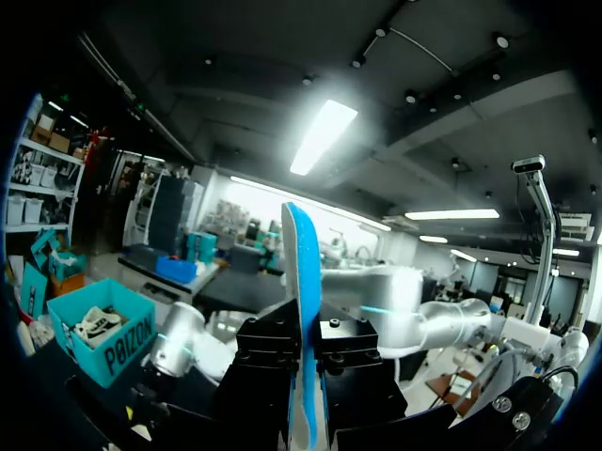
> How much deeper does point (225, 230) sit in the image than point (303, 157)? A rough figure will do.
Around 6 feet.
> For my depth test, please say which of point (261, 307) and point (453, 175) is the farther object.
Point (453, 175).
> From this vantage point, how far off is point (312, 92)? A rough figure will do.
Around 7 feet.
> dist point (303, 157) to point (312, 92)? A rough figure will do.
Around 3 feet.
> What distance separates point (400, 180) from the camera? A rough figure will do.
Around 12 feet.
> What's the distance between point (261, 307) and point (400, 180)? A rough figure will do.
Around 12 feet.
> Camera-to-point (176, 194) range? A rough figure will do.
Around 5 feet.
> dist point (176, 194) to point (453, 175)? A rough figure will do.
Around 14 feet.
